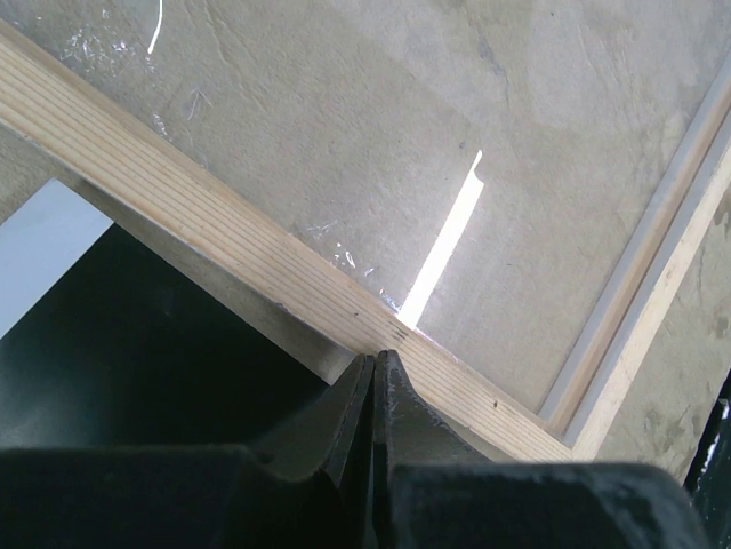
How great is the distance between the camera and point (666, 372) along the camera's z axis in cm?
24.6

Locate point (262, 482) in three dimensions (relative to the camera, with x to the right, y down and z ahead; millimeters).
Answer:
(-8, 16, 37)

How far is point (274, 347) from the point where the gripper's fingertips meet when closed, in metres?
0.032

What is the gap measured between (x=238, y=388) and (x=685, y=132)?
242 millimetres

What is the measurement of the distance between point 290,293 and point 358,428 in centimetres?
6.5

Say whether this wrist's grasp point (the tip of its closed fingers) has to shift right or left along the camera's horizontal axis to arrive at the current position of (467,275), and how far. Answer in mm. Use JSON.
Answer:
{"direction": "right", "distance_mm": 36}

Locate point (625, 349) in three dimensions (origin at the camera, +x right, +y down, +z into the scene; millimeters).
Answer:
(118, 34, 214)

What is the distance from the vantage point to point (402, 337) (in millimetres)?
159

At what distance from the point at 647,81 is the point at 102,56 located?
0.726 ft

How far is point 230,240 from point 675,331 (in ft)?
0.759

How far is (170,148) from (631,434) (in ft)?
0.790

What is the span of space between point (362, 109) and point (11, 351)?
11.8 centimetres

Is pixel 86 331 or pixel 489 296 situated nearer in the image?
pixel 86 331

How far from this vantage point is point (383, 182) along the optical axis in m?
0.168

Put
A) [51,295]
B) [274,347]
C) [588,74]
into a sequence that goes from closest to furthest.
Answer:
1. [51,295]
2. [274,347]
3. [588,74]

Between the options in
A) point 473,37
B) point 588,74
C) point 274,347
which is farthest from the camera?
point 588,74

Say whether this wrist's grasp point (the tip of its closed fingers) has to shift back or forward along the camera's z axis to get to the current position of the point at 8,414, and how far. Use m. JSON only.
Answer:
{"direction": "back", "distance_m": 0.021}

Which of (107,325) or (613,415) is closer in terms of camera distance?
(107,325)

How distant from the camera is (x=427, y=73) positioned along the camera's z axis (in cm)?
17.2

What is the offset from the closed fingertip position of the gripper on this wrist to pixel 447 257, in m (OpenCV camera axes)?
(0.027, -0.033, 0.033)

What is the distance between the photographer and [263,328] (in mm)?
153

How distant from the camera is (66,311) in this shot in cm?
12.9

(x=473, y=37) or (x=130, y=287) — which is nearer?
(x=130, y=287)

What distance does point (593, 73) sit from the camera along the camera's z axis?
0.672 ft

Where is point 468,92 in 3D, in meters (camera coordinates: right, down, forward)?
(0.038, -0.067, 0.179)

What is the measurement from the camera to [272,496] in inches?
1.57

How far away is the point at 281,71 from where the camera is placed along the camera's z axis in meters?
0.151
